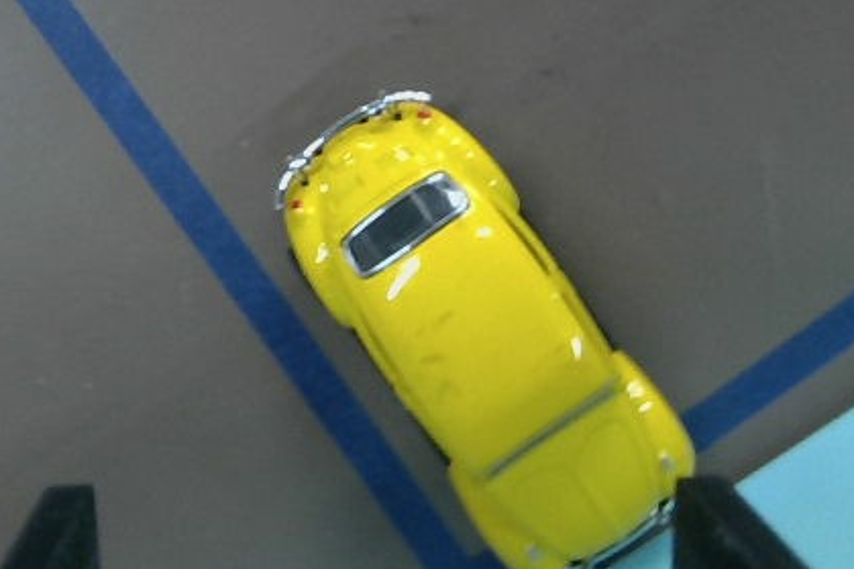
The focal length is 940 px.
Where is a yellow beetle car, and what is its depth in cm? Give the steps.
Location: (414, 243)
Endpoints: (396, 392), (566, 276)
Apparent span = √((566 − 396)² + (392 − 276)²) = 206 px
True span ≈ 4.2 cm
Depth = focal length × true span / apparent span = 940 × 4.2 / 206 = 19.2 cm
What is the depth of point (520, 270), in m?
0.18
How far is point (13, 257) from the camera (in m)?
0.22
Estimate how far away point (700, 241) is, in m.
0.21
